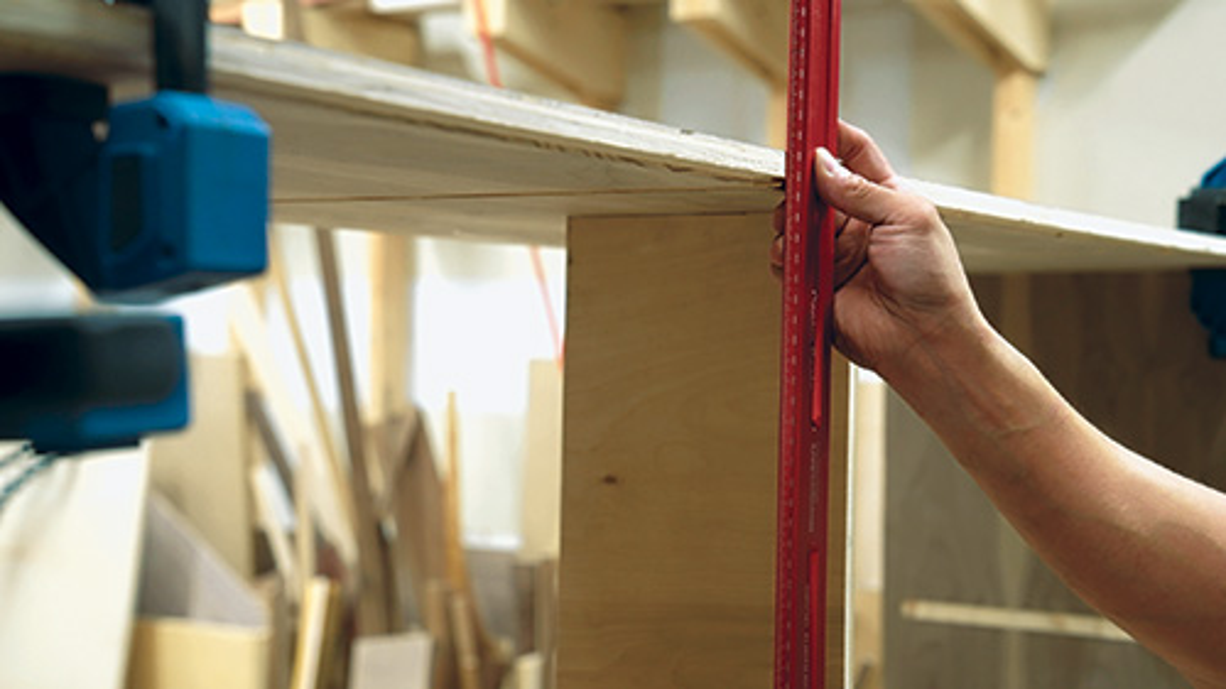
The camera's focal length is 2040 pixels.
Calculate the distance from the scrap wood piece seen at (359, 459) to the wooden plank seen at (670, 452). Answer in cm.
Just about 151 cm.

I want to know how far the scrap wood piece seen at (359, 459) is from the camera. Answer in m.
Estimated at 2.83 m.

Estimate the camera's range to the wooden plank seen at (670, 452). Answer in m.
Approximately 1.37 m.

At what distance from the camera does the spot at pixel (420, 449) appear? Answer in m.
2.92 m or so.

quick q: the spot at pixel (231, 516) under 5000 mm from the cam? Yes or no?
yes

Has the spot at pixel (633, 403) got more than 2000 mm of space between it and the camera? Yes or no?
no

